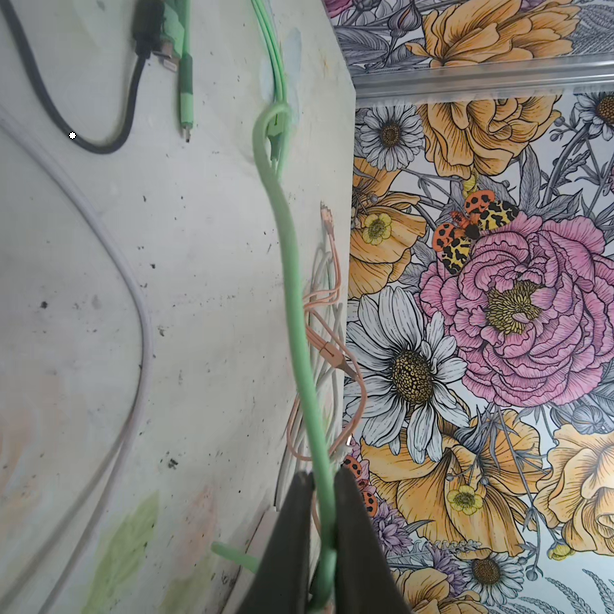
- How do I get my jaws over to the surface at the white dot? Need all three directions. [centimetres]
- 8.7 cm to the left, 8.0 cm up, 7.2 cm forward
